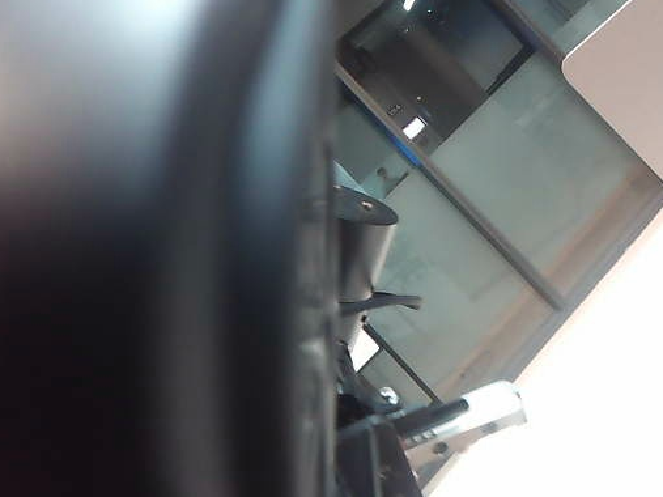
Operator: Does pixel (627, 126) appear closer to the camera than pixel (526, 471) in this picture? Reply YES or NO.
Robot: NO.
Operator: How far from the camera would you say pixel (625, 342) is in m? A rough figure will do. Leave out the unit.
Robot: 0.8
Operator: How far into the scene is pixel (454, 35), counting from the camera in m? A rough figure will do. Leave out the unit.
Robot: 3.6
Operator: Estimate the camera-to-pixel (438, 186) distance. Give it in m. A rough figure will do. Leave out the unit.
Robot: 3.5
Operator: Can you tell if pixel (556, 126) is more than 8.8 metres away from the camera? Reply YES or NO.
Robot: NO.
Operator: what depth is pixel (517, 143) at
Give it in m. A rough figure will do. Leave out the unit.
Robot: 3.5
